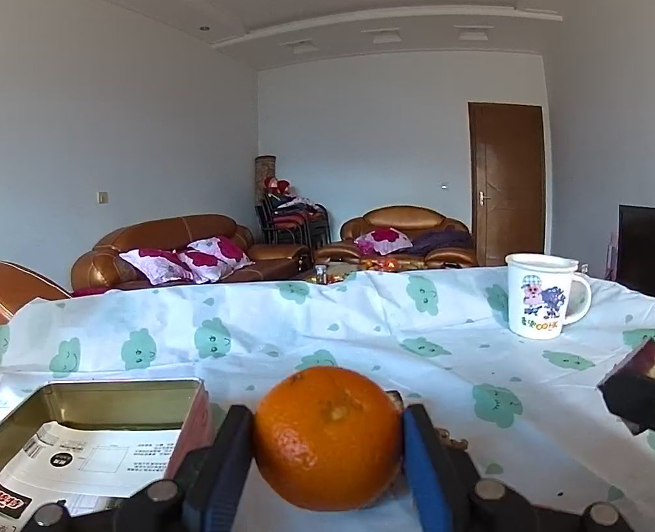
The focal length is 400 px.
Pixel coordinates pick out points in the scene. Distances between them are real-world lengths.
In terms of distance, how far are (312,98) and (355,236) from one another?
1.925 meters

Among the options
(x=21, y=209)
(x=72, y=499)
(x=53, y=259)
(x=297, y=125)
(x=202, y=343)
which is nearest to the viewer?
(x=72, y=499)

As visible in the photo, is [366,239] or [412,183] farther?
[412,183]

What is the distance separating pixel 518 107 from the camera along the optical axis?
13.247 feet

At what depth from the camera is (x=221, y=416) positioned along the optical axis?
0.294m

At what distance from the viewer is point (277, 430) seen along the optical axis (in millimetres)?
100

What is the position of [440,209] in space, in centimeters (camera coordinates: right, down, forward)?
(129.6, -67.2, 445.2)

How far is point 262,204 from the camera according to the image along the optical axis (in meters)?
4.569

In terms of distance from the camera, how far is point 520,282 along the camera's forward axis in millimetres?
455

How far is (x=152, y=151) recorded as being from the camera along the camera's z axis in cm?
320.9

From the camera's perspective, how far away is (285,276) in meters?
3.423

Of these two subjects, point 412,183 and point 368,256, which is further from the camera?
point 412,183

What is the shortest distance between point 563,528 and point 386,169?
4.708 m

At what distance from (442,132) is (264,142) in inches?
88.23

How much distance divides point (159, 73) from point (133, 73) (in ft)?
1.160

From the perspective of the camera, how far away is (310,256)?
407.6 centimetres

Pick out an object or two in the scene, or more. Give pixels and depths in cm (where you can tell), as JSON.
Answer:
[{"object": "tablecloth", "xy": [338, 325], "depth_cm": 49.0}, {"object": "open tin", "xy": [189, 390]}]

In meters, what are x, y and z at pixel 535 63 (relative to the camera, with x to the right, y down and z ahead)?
(2.463, -2.519, 3.861)
